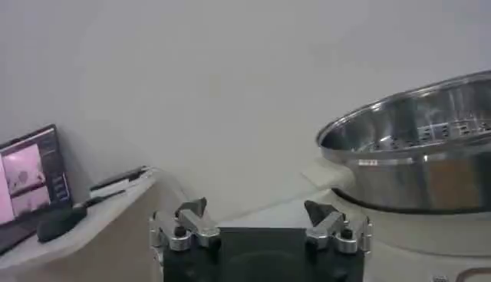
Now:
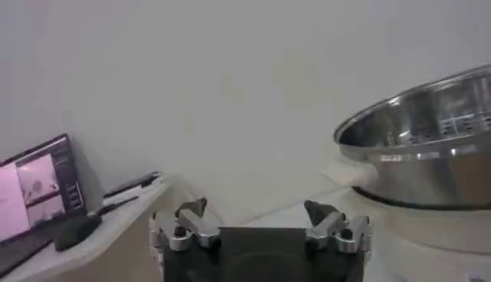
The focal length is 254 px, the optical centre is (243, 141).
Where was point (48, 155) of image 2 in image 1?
[35, 146]
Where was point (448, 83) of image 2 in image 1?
[427, 91]
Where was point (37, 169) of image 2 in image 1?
[23, 159]
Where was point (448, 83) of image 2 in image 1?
[427, 92]
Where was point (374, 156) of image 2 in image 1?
[352, 160]
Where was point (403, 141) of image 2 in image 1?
[384, 145]
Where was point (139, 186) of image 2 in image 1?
[126, 180]
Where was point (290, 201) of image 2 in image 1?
[274, 200]
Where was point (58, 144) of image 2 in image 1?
[46, 135]
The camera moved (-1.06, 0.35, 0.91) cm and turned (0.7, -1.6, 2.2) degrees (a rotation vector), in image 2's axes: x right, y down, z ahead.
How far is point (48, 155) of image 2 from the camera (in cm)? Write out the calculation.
Match in image 1: (35, 146)
Lens distortion: small
Without the rotation = (35, 146) rotated by (-0.7, 1.6, -2.2) degrees = (47, 157)
Disparity in y = 157 − 155 = 2 px, too small to triangulate
Depth ≈ 75.1 cm
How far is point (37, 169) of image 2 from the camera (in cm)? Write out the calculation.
Match in image 1: (23, 159)
Lens distortion: small
Without the rotation = (23, 159) rotated by (-0.7, 1.6, -2.2) degrees = (36, 170)
Disparity in x = 36 − 37 = -1 px, too small to triangulate
Depth ≈ 75.5 cm
